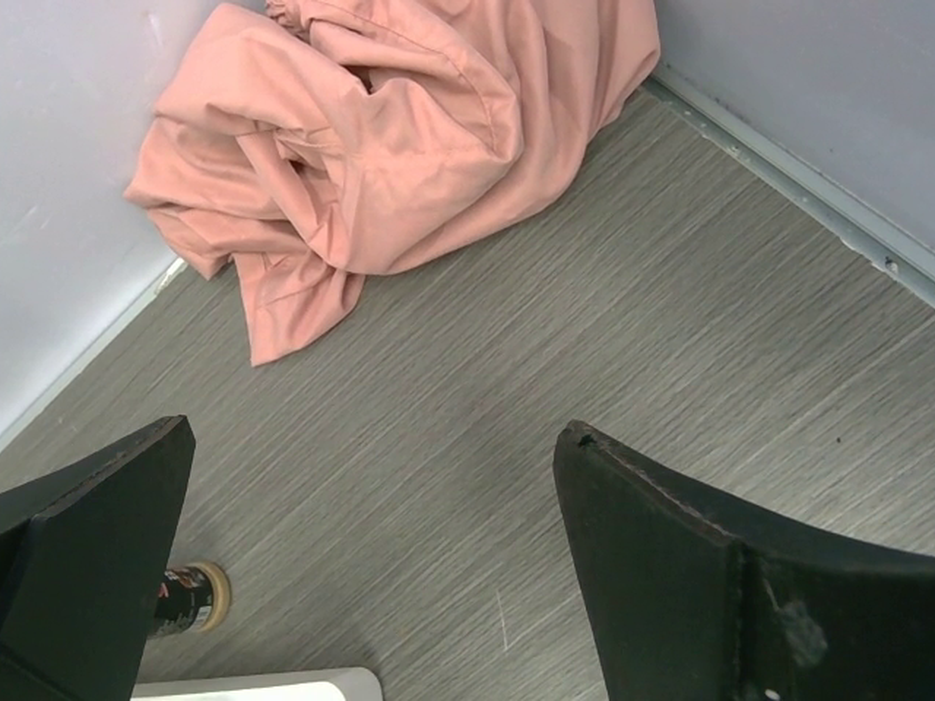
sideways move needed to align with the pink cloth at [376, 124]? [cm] It's 0.2 cm to the right.
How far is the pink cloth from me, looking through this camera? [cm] Around 29.4 cm.
